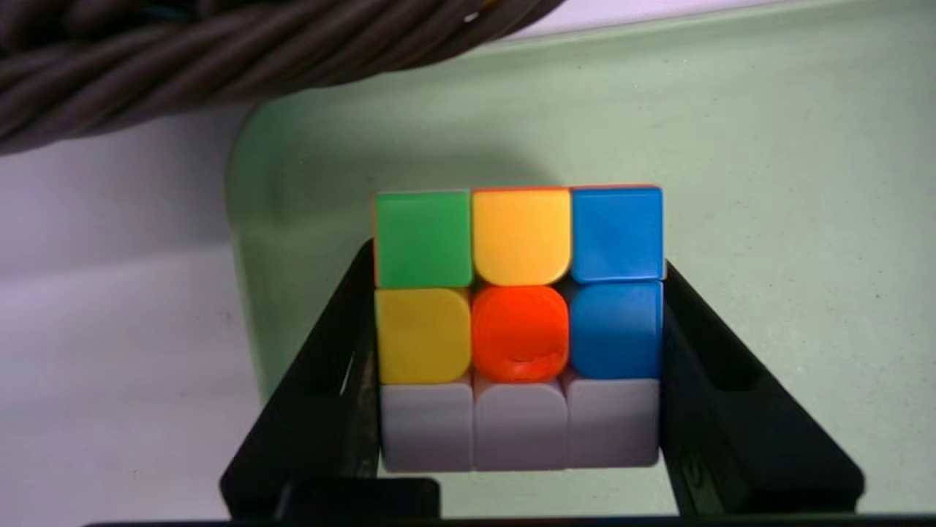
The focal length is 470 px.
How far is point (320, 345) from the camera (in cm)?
8.1
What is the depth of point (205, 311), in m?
0.150
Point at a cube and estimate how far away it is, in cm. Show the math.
Location: (519, 322)
Opposite edges: (472, 334), (569, 334)
Span in pixels = 569 − 472 = 97 px
True span ≈ 1.8 cm
Depth = focal length × true span / span in pixels = 470 × 1.8 / 97 = 8.7 cm
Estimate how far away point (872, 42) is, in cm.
14.5
